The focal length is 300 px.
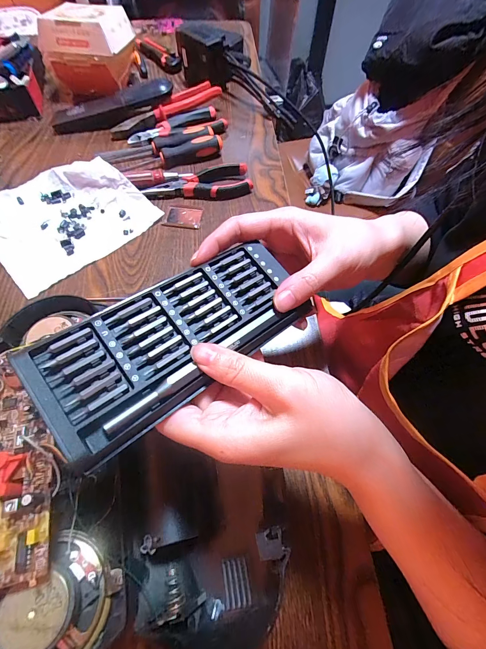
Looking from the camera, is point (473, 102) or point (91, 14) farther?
point (473, 102)

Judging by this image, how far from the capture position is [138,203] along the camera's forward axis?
40.2 cm

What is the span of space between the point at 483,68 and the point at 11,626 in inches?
39.45

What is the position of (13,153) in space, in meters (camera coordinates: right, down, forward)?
(-0.350, -0.261, 0.458)

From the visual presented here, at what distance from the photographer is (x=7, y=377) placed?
0.229 metres

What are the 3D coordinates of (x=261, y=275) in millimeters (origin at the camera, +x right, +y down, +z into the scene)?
(12, -32, 196)

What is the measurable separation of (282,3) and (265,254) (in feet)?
3.802

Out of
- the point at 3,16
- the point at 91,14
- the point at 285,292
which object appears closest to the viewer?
the point at 285,292

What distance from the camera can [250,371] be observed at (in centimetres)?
14.5

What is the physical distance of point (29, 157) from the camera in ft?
1.507

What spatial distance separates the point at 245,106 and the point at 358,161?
1.217ft

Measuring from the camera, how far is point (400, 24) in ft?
1.929

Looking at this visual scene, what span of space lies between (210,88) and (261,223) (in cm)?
44.0

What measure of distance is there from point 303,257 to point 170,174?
0.964 ft

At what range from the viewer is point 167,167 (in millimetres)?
445

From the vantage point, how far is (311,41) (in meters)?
1.335

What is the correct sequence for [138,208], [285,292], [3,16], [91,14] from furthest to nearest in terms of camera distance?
[3,16]
[91,14]
[138,208]
[285,292]

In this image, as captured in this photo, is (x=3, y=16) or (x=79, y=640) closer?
(x=79, y=640)

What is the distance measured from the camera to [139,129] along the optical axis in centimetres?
46.9

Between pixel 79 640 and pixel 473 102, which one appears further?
pixel 473 102

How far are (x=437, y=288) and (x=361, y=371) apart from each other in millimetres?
128

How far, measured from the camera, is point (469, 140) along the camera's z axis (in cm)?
68.5

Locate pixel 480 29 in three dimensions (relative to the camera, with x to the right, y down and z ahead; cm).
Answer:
(43.2, -53.6, 54.7)
